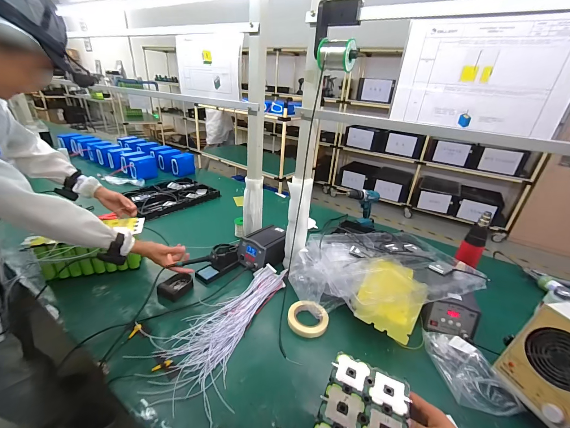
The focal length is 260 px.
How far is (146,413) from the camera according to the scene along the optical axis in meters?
0.505

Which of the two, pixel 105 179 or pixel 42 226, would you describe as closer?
pixel 42 226

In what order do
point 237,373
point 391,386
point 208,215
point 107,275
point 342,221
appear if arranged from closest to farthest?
1. point 391,386
2. point 237,373
3. point 107,275
4. point 342,221
5. point 208,215

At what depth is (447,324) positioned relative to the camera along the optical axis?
74.5cm

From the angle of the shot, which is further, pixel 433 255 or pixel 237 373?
pixel 433 255

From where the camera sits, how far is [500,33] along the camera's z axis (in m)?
0.466

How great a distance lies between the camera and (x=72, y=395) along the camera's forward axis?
105.8cm

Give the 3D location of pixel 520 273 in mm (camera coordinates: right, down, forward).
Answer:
(913, 229, 1001)

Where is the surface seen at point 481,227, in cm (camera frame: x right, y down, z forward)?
(69.8, 4.8, 91.4)

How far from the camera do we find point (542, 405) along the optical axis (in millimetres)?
522

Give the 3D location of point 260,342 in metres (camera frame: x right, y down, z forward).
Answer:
(-0.065, 0.337, 0.677)

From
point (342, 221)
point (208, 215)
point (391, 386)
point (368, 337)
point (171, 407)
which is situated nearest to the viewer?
point (391, 386)

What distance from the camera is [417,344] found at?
713 millimetres

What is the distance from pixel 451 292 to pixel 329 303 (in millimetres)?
349

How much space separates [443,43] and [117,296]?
104.7cm

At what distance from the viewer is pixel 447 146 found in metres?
2.383

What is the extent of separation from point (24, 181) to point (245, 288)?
2.052 feet

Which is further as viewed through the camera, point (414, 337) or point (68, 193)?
point (68, 193)

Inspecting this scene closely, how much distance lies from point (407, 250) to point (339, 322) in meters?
0.422

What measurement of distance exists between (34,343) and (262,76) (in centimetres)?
132.1

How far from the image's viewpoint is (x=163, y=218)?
1283 mm

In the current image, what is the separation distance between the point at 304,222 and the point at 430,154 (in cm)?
217.7

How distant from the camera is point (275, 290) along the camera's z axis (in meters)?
0.826
